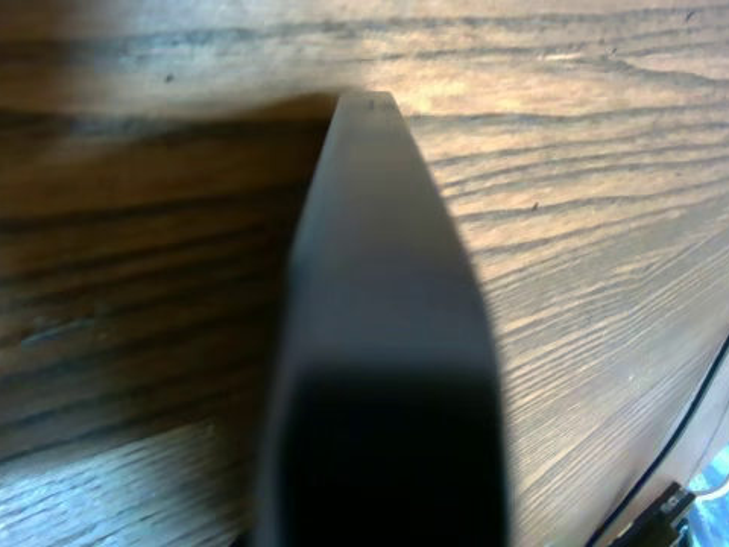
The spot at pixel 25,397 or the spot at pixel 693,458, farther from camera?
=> The spot at pixel 693,458.
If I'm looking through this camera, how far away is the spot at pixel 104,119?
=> About 0.060 meters.
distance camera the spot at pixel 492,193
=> About 0.111 meters.
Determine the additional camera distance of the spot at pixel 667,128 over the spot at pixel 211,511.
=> About 0.080 meters.
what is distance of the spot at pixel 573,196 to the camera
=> About 0.132 meters.
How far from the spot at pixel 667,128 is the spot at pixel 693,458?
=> About 0.427 meters.
